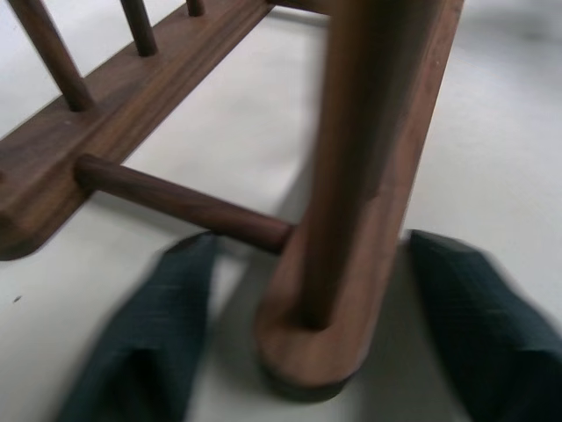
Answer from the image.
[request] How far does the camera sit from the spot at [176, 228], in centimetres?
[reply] The spot at [176, 228] sits about 11.0 centimetres away.
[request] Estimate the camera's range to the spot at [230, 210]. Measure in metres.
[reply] The camera is 0.093 metres from the spot at [230, 210].
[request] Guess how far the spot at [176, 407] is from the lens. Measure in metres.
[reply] About 0.068 metres from the camera.
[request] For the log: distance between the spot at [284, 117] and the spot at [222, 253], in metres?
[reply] approx 0.068 metres
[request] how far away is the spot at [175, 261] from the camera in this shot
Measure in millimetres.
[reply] I'd estimate 80 millimetres.
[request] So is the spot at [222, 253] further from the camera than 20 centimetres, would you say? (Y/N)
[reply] N
